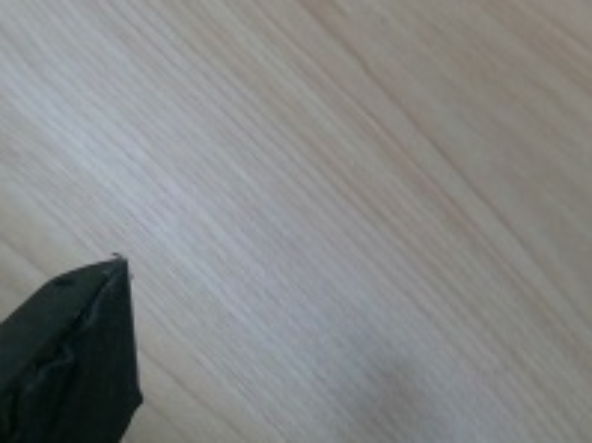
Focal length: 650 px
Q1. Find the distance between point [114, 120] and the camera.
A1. Around 16.5 cm.

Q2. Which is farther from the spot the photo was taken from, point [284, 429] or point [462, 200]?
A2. Point [462, 200], I'd say.

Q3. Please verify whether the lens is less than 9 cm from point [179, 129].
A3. no

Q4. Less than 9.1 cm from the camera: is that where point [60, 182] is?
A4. no

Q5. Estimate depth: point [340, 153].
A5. I'd say 17.0 cm.

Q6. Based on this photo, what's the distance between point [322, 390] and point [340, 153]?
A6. It's about 6.1 cm.

